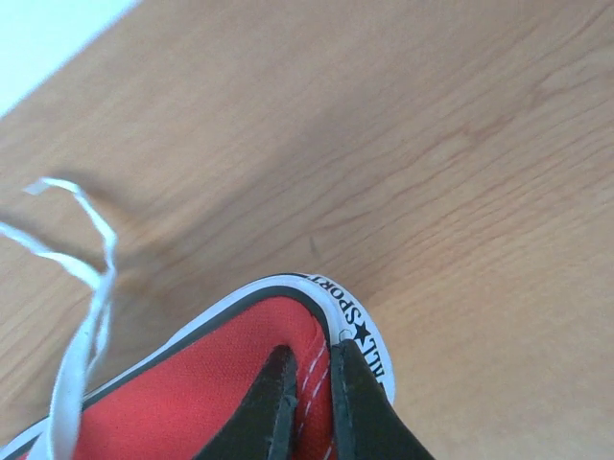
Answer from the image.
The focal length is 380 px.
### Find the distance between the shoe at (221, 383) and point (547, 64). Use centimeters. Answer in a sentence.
The estimated distance from point (547, 64) to the shoe at (221, 383) is 18.3 centimetres.

